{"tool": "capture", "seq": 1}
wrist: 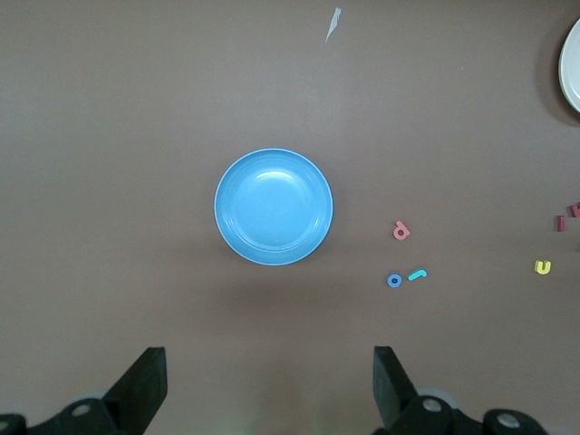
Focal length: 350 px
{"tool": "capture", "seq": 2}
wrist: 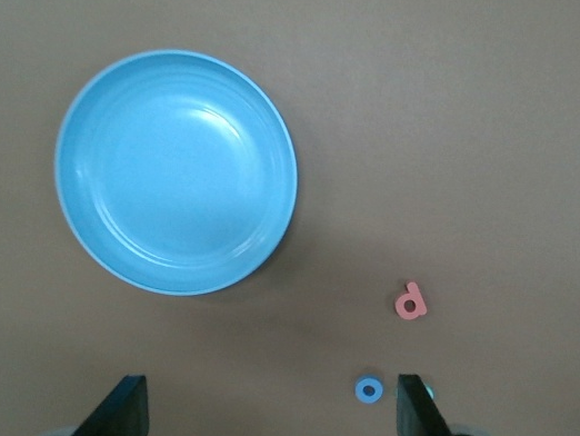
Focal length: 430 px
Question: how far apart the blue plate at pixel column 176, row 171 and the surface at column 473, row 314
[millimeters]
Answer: 291

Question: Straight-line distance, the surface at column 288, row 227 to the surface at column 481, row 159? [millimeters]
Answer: 174

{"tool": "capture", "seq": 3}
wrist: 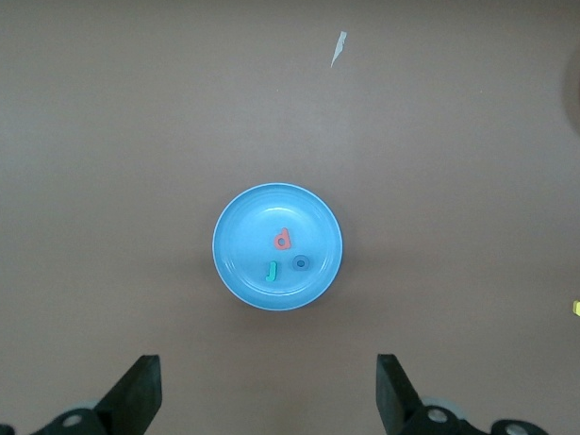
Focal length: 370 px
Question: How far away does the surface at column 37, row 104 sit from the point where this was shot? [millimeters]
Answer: 572

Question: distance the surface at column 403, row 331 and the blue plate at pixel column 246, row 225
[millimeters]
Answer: 307

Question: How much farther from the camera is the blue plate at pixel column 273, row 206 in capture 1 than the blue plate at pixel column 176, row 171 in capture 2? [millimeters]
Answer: 237

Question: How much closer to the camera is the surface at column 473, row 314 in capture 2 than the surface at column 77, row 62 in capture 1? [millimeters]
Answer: 194

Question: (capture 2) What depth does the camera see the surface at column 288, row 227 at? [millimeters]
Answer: 378

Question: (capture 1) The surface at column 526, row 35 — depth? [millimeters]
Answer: 573

